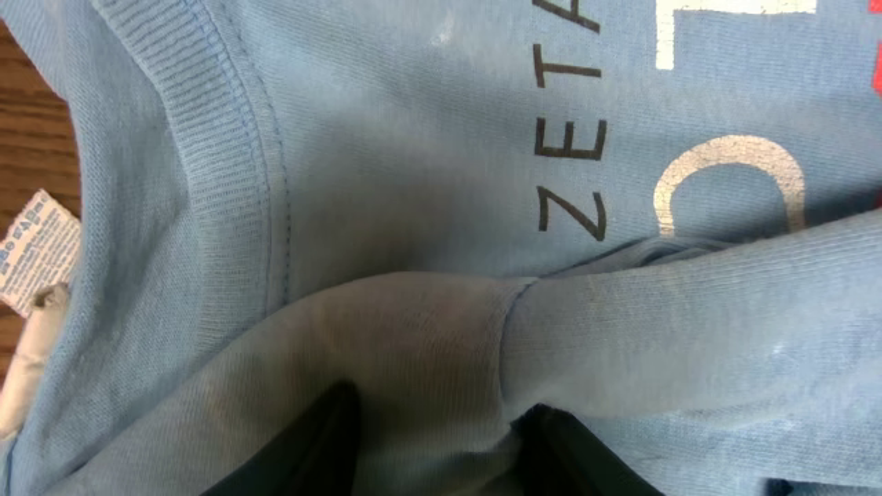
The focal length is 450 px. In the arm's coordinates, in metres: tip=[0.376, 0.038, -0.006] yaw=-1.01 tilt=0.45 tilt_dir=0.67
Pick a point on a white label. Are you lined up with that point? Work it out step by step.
White label: at (42, 243)
Where the gripper would land: (438, 407)
Gap right in the picture ≈ -0.093 m
Gap up in the picture ≈ 0.035 m
Picture right, in the arm's axes = (cos(yaw), sin(yaw)) = (cos(-1.01), sin(-1.01)) = (0.532, -0.847)
Picture up, in the arm's axes = (-sin(yaw), cos(yaw)) = (0.847, 0.532)
Move = gap right · picture right + gap up · picture up = -0.093 · (0.532, -0.847) + 0.035 · (0.847, 0.532) = (-0.020, 0.097) m
New position = tip + move = (0.376, 0.038) + (-0.020, 0.097) = (0.356, 0.135) m
Distance to move = √((-0.020)² + 0.097²) = 0.099 m
Lined up (within 0.02 m)? 0.099 ≥ 0.02, so no
